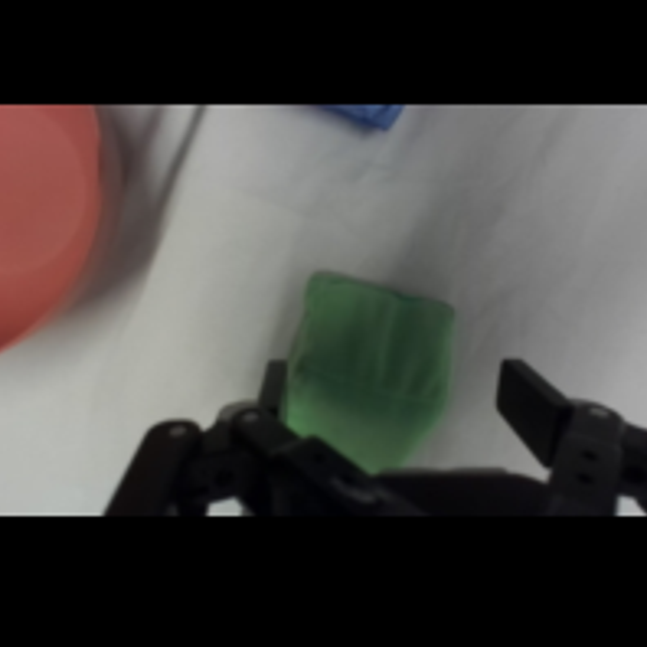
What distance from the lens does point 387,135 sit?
0.685 ft

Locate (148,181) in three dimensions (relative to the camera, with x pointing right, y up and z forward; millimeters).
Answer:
(-94, 77, 211)

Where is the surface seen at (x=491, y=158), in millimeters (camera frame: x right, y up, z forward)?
(91, 89, 211)

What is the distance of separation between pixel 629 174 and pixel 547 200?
0.046 metres

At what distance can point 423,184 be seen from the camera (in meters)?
0.213

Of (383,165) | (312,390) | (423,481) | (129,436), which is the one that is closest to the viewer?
(423,481)

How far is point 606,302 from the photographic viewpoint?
0.733ft

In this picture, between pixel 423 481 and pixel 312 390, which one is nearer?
pixel 423 481

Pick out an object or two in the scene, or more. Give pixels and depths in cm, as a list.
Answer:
- triangle [370,370]: 18.8 cm
- bowl [21,227]: 21.3 cm

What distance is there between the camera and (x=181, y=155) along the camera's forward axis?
209 mm

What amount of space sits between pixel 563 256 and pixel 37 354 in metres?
0.301

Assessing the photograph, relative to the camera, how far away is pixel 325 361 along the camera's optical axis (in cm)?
18.9

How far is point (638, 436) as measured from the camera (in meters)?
0.109

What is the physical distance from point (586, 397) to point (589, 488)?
0.607ft

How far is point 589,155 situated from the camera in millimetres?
211

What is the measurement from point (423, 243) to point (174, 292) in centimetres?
14.0

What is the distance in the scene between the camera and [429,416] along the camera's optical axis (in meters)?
0.189

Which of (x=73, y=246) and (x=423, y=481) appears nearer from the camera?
(x=423, y=481)
